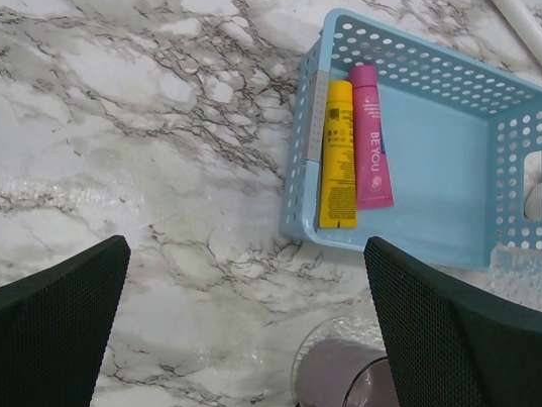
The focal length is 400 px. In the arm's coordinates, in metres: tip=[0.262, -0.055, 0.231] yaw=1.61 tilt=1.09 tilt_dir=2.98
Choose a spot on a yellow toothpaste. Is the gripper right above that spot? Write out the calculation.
Yellow toothpaste: pixel (338, 156)
Going straight down, the gripper lands at: (167, 258)
Error right in the image ≈ 0.160 m
Error up in the image ≈ 0.101 m
Image right, in the arm's axes = (cos(yaw), sin(yaw)) = (cos(1.61), sin(1.61)) = (-0.039, 0.999)
Image up, in the arm's axes = (-sin(yaw), cos(yaw)) = (-0.999, -0.039)
Move = error right × image right + error up × image up = 0.160 × (-0.039, 0.999) + 0.101 × (-0.999, -0.039) = (-0.107, 0.156) m
Goal = tip + move = (0.262, -0.055) + (-0.107, 0.156) = (0.155, 0.101) m
Distance to move = √((-0.107)² + 0.156²) = 0.189 m
Lined up (within 0.02 m)? 0.189 ≥ 0.02, so no
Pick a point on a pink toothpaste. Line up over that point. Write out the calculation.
Pink toothpaste: pixel (371, 150)
Going straight down, the gripper lands at: (167, 258)
Error right in the image ≈ 0.200 m
Error up in the image ≈ 0.110 m
Image right, in the arm's axes = (cos(yaw), sin(yaw)) = (cos(1.61), sin(1.61)) = (-0.039, 0.999)
Image up, in the arm's axes = (-sin(yaw), cos(yaw)) = (-0.999, -0.039)
Move = error right × image right + error up × image up = 0.200 × (-0.039, 0.999) + 0.110 × (-0.999, -0.039) = (-0.118, 0.196) m
Goal = tip + move = (0.262, -0.055) + (-0.118, 0.196) = (0.144, 0.141) m
Distance to move = √((-0.118)² + 0.196²) = 0.229 m
Lined up before the move (within 0.02 m)? 0.229 ≥ 0.02, so no
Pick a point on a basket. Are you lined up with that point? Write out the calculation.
Basket: pixel (419, 43)
Going straight down, the gripper lands at: (167, 258)
Error right in the image ≈ 0.216 m
Error up in the image ≈ 0.202 m
Image right, in the arm's axes = (cos(yaw), sin(yaw)) = (cos(1.61), sin(1.61)) = (-0.039, 0.999)
Image up, in the arm's axes = (-sin(yaw), cos(yaw)) = (-0.999, -0.039)
Move = error right × image right + error up × image up = 0.216 × (-0.039, 0.999) + 0.202 × (-0.999, -0.039) = (-0.210, 0.208) m
Goal = tip + move = (0.262, -0.055) + (-0.210, 0.208) = (0.052, 0.153) m
Distance to move = √((-0.210)² + 0.208²) = 0.296 m
Lined up (within 0.02 m)? 0.296 ≥ 0.02, so no
